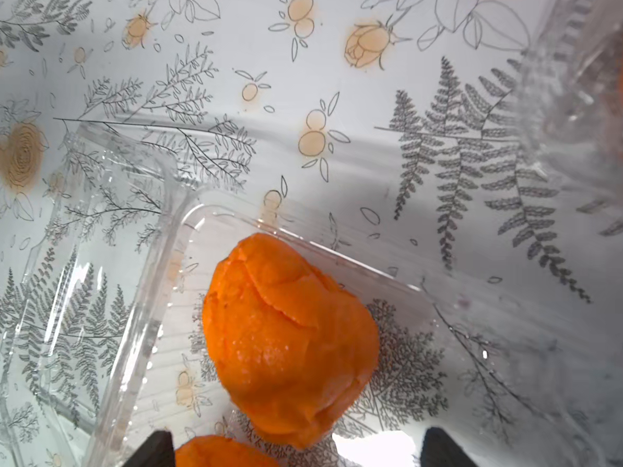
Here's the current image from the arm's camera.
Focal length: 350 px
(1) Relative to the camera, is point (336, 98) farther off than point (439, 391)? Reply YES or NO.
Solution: YES.
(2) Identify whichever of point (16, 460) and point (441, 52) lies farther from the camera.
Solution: Point (16, 460).
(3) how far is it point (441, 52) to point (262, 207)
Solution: 3.7 inches.
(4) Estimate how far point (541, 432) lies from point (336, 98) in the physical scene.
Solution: 5.6 inches.
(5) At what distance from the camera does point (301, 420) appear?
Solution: 4.3 inches.
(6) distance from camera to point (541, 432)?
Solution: 4.8 inches.
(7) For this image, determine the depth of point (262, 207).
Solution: 6.5 inches.
